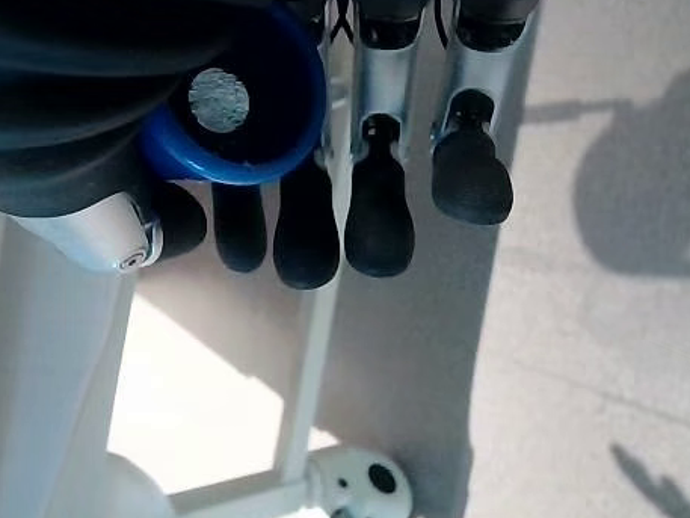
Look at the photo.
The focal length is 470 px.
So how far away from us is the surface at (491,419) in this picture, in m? 0.592
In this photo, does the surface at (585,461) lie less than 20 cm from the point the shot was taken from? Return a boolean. False
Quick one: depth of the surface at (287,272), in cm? 10.8
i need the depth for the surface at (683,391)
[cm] 47.3
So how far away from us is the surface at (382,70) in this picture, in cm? 13.1
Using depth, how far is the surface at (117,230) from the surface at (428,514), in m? 0.666
